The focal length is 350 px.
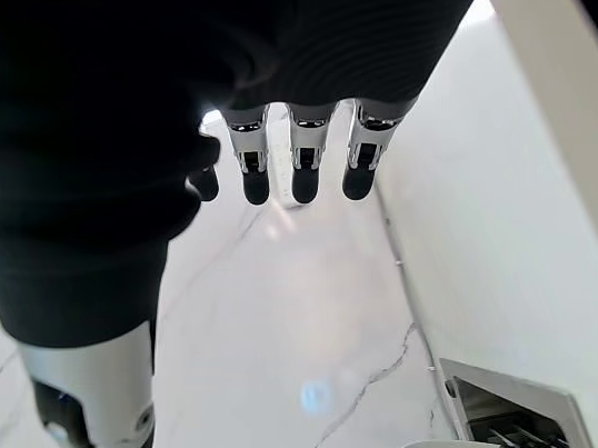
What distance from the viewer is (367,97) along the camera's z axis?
0.097m

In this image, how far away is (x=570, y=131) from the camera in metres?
0.204

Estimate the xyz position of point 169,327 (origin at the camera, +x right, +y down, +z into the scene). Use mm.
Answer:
(-286, 228, 739)

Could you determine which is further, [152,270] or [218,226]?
[218,226]

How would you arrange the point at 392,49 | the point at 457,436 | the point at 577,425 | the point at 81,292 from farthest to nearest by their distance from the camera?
the point at 457,436 > the point at 577,425 > the point at 392,49 > the point at 81,292

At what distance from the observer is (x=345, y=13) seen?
0.225 ft

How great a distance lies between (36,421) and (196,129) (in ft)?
2.721

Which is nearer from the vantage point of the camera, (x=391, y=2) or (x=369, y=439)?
(x=391, y=2)

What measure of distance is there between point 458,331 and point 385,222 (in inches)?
13.62

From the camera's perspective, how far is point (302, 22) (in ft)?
0.223

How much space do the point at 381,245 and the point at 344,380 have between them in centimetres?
28.1

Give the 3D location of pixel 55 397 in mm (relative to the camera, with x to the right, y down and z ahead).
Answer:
(-48, 34, 63)

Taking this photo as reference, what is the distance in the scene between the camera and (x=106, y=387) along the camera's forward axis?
0.215 feet

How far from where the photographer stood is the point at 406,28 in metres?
0.074

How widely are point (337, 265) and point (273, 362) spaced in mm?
240

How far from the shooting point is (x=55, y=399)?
64 mm

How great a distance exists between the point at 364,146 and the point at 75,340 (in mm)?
136

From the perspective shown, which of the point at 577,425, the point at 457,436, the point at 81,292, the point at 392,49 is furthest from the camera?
the point at 457,436

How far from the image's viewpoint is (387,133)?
0.149 meters

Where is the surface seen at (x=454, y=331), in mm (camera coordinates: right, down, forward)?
(188, 132, 434)

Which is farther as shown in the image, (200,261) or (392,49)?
(200,261)

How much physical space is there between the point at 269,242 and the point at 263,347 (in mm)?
223

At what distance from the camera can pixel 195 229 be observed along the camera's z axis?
79.7 cm
